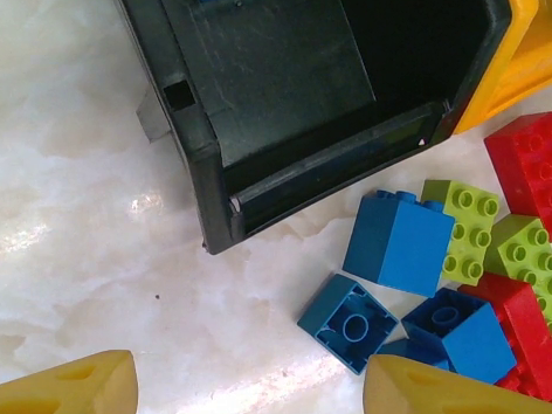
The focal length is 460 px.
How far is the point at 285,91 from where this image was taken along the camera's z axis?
0.213m

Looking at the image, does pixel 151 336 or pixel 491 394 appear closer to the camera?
pixel 491 394

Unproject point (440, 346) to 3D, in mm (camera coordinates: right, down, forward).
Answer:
(77, 66, 220)

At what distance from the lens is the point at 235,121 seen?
0.205 m

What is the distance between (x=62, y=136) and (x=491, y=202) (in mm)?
204

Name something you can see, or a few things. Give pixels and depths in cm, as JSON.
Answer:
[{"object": "black bin", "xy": [160, 76], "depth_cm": 12.0}, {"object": "bricks", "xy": [430, 263], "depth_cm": 21.2}]

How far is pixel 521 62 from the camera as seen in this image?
20.4cm

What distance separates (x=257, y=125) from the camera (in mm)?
209

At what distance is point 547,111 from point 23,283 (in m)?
0.271

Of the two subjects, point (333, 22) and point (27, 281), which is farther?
point (333, 22)

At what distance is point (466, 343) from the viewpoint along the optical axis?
22.1 centimetres

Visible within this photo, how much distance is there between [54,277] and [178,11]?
12.4 centimetres

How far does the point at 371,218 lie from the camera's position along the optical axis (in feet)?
0.728

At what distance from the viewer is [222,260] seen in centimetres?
21.0

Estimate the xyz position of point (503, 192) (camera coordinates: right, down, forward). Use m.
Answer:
(0.127, -0.008, 0.265)

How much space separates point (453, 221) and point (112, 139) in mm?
156

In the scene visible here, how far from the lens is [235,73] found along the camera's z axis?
0.204m

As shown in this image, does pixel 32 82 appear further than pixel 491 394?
Yes
